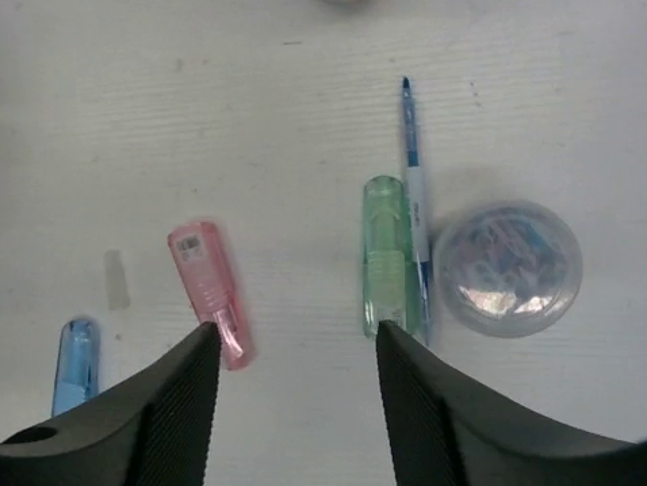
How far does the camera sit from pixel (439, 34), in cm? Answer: 26.7
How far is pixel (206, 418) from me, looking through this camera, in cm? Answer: 11.9
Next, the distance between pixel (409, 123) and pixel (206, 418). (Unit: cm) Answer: 19.5
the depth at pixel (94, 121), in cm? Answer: 29.7
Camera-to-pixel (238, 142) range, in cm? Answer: 28.7
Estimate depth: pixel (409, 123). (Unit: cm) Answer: 27.2
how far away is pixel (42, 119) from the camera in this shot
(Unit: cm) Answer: 30.2
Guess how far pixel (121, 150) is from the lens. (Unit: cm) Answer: 29.7
